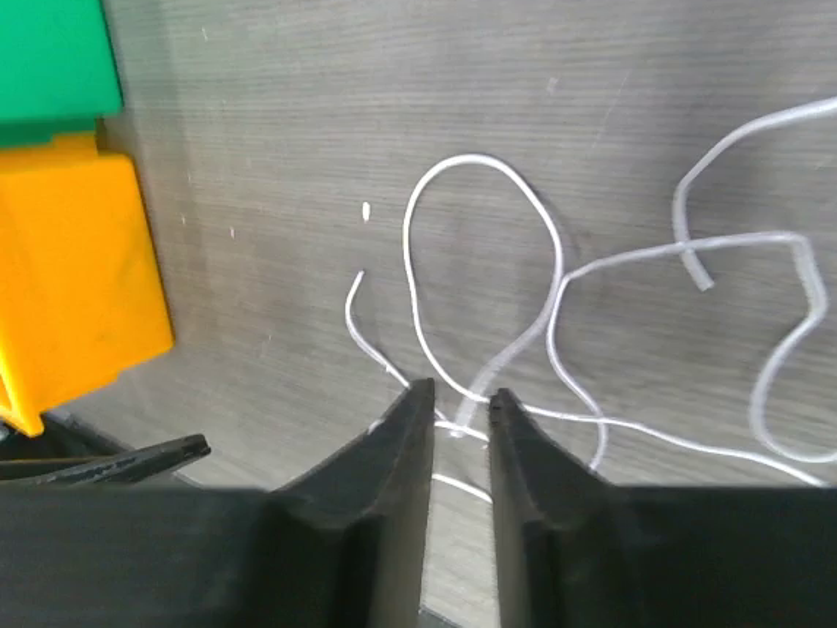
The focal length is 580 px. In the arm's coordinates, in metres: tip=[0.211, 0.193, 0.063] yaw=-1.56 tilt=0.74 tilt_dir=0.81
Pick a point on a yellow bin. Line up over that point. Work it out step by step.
Yellow bin: pixel (82, 303)
Spot straight below the gripper: (539, 341)
Gap right in the image ≈ -0.207 m
Gap up in the image ≈ -0.016 m (measured parallel to the ground, though from here the point appears above the landing spot)
Image right, in the arm's axes = (cos(yaw), sin(yaw)) = (cos(-1.56), sin(-1.56)) = (0.011, -1.000)
Image up, in the arm's axes = (-sin(yaw), cos(yaw)) = (1.000, 0.011)
Move = gap right * image right + gap up * image up = -0.207 * (0.011, -1.000) + (-0.016) * (1.000, 0.011) = (-0.018, 0.207) m
Goal = tip + move = (0.211, 0.193) + (-0.018, 0.207) = (0.193, 0.400) m
Distance to move = sqrt((-0.018)^2 + 0.207^2) = 0.208 m
Lined up before moving (within 0.02 m)? 0.208 >= 0.02, so no
